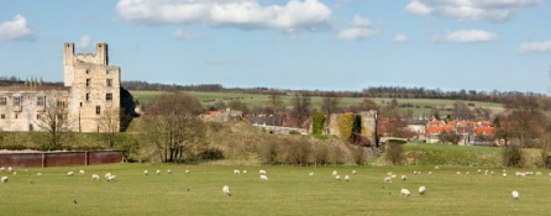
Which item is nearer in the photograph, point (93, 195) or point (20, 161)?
point (93, 195)

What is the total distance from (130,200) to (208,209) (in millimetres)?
5721

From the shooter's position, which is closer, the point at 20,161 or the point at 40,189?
the point at 40,189

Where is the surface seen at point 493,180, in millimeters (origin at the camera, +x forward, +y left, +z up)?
(66084, -16604, -5522)

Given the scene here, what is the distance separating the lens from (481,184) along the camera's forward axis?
60301mm

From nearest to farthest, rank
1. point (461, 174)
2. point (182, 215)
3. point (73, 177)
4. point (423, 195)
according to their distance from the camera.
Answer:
1. point (182, 215)
2. point (423, 195)
3. point (73, 177)
4. point (461, 174)

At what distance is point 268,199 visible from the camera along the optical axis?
139 feet

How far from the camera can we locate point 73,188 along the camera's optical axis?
49414 millimetres

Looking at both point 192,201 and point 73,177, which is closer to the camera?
point 192,201

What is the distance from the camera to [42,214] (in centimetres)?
3136

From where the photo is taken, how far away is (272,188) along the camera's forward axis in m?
52.2

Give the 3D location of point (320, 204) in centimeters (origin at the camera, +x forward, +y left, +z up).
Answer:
(3949, -205, -438)

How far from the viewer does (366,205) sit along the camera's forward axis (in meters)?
39.2

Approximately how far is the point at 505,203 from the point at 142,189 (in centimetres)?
2008

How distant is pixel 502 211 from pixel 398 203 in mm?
5693

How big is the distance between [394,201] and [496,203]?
5.00m

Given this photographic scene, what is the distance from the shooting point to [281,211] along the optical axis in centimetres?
3503

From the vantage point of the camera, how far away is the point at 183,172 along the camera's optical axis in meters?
72.6

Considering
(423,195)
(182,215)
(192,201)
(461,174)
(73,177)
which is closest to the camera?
(182,215)

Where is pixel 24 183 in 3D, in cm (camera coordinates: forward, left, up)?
(5441, 1595, -476)

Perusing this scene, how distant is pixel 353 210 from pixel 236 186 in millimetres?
17586

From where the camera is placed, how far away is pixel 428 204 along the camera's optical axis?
40.8m

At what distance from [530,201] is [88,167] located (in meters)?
45.7
